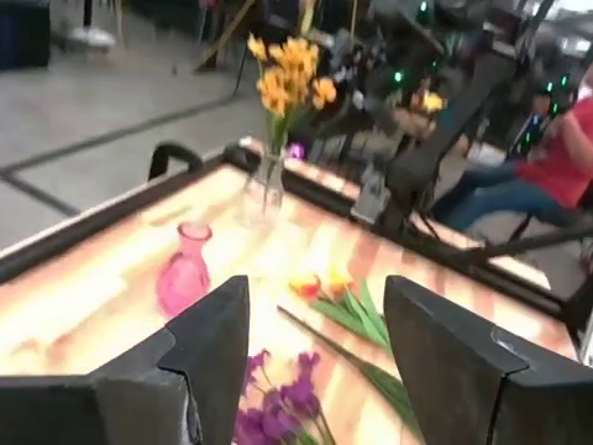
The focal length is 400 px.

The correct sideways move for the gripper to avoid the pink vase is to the right.
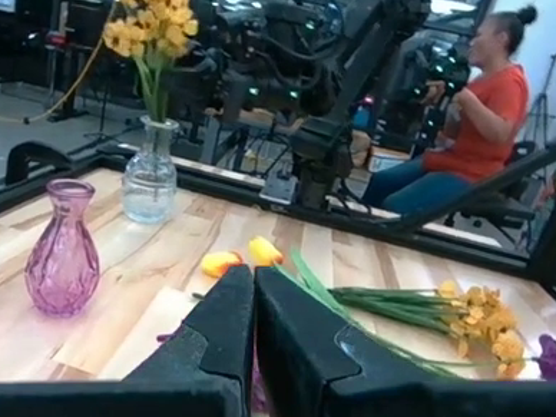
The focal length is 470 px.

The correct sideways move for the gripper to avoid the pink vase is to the right.
